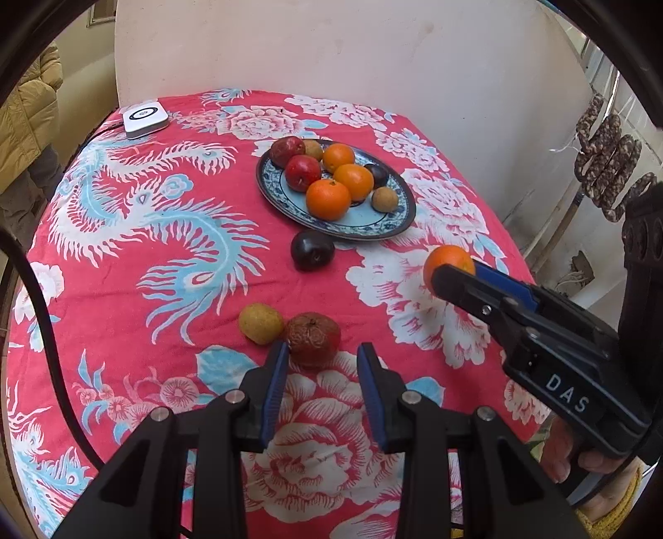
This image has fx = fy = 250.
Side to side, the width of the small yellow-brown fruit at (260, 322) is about 2.4 centimeters.
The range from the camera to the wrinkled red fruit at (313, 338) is 12.2 centimeters.
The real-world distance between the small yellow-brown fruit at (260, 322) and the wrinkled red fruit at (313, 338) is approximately 2.8 centimeters.
